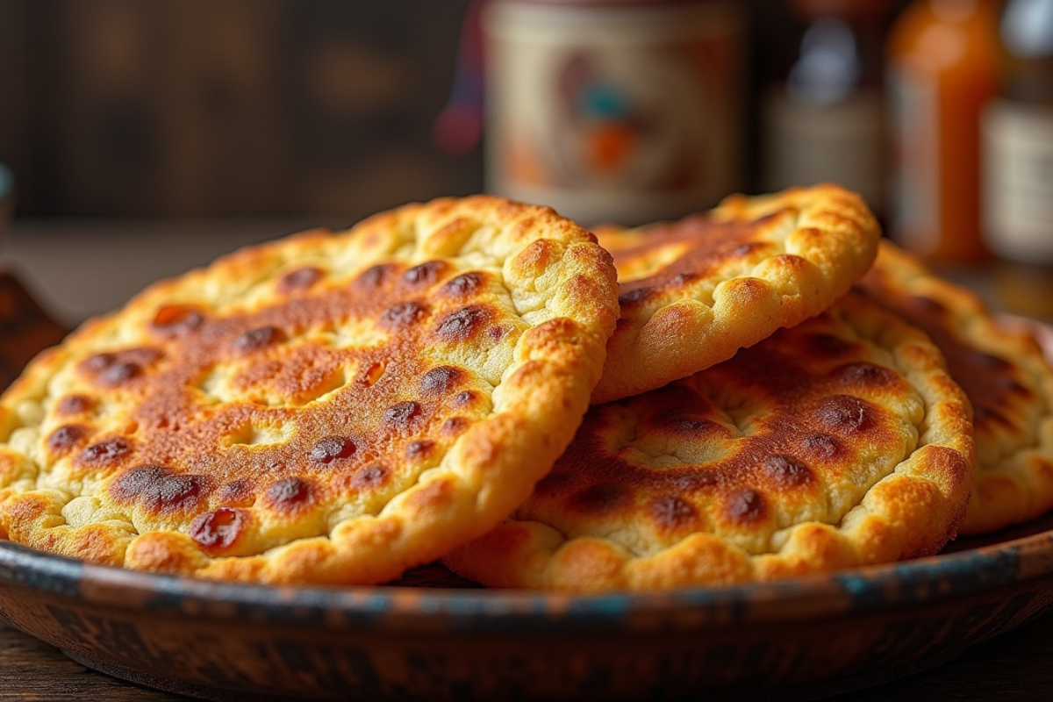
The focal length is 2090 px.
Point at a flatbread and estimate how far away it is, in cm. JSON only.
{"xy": [753, 470], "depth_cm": 44.6}
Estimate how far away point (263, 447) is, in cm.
46.1
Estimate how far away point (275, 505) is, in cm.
43.5
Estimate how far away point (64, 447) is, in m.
0.48
